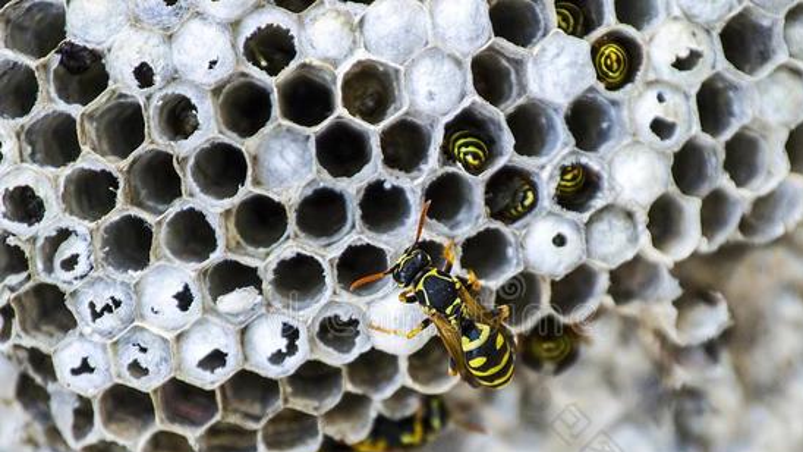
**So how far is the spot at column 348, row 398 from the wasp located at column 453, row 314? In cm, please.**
1.8 centimeters

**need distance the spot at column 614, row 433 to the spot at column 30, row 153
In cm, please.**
6.2 centimeters

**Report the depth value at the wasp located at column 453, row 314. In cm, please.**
13.8 centimeters

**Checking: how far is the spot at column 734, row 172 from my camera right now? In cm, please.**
14.9 centimeters

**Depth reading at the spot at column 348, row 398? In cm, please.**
15.1 centimeters

